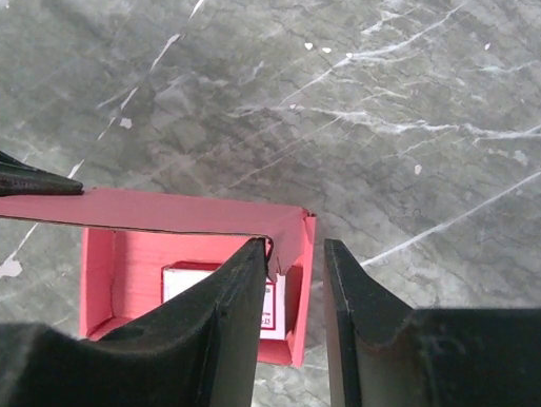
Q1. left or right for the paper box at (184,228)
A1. Left, as far as I can tell.

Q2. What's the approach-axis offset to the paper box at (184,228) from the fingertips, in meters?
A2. 0.022 meters more.

